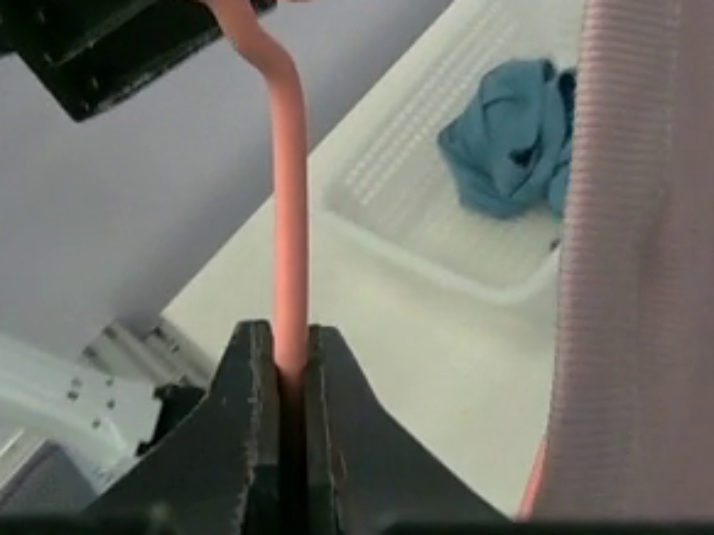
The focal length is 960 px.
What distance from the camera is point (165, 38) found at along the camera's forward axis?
0.34 meters

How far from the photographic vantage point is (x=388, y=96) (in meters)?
1.08

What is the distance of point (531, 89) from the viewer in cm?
89.4

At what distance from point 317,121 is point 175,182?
0.20 m

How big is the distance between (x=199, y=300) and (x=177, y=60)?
2.265 feet

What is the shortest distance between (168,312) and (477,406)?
1.273 ft

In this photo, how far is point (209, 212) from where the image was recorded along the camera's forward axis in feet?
3.58

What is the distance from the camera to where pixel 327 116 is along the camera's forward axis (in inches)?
45.26

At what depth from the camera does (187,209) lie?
107.0 cm

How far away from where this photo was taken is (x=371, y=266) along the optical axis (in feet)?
3.07

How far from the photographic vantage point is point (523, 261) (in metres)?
0.86

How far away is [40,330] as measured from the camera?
3.321 feet

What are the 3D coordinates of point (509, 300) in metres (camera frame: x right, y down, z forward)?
(0.112, 0.023, 0.724)

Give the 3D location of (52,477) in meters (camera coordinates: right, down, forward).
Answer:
(-0.308, 0.211, 0.972)

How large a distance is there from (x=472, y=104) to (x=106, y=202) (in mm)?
393

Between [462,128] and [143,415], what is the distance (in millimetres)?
402

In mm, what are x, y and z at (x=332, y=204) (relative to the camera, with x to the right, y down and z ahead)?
(-23, -58, 881)
